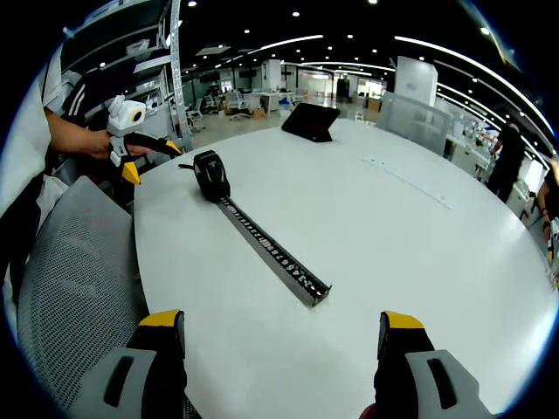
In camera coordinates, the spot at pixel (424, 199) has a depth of 12.5 in.
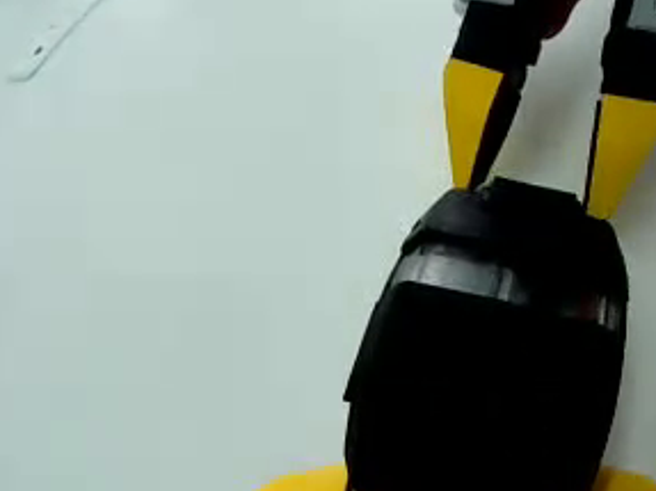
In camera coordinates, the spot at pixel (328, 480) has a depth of 4.0 in.
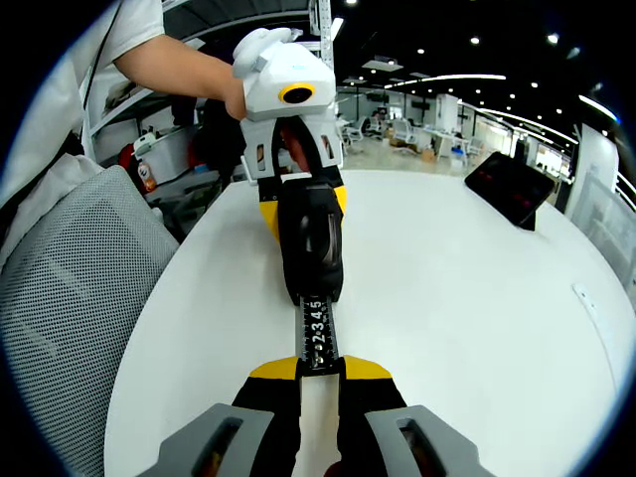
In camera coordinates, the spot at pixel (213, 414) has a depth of 1.8 in.
